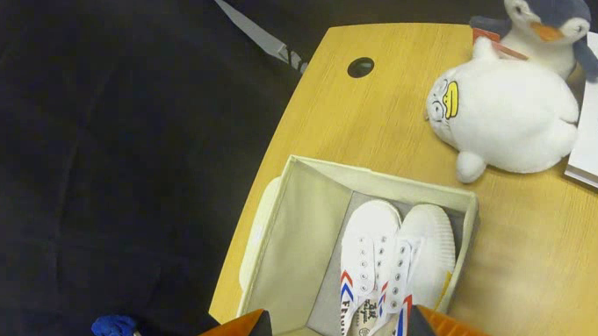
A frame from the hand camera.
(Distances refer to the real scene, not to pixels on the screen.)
Can you estimate how far the spot at (349, 85) is from the spot at (367, 67)? Answer: 5.9 centimetres.
Where in the image do you see an open cream fabric storage box, and how far from the camera (in centimetres)? It may not be in the frame, in which case answer "not visible". Answer: (285, 242), 32.9 centimetres
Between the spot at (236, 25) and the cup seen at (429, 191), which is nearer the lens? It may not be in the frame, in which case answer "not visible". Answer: not visible
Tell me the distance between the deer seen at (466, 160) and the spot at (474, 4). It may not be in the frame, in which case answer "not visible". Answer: not visible
Which is farther from the spot the photo was taken from, the spot at (376, 29) or the pale wooden counter seen at (558, 277)? It may not be in the frame, in which case answer "not visible". Answer: The spot at (376, 29).
